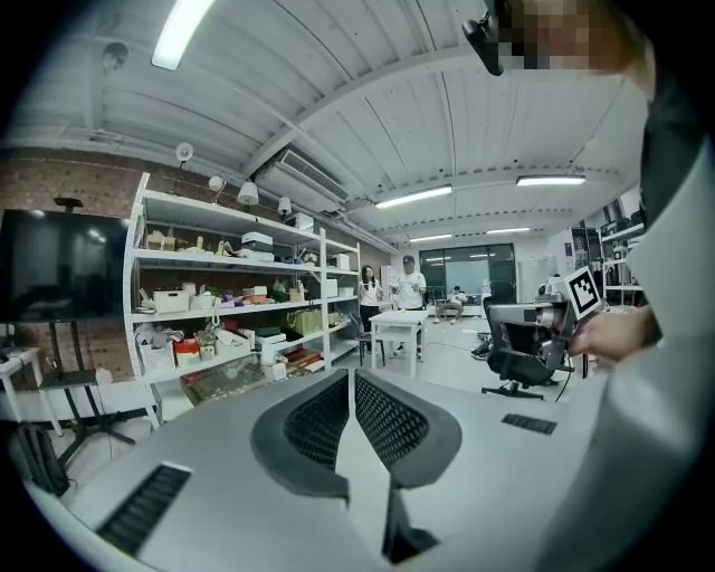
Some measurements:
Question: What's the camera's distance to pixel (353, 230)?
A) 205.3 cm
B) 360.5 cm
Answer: B

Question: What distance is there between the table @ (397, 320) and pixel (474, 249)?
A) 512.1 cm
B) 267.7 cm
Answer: A

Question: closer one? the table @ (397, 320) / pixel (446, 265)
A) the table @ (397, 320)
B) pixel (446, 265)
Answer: A

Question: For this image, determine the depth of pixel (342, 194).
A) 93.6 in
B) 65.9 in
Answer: A

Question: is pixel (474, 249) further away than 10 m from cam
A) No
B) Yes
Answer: A

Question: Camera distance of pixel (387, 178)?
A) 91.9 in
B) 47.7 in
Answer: A

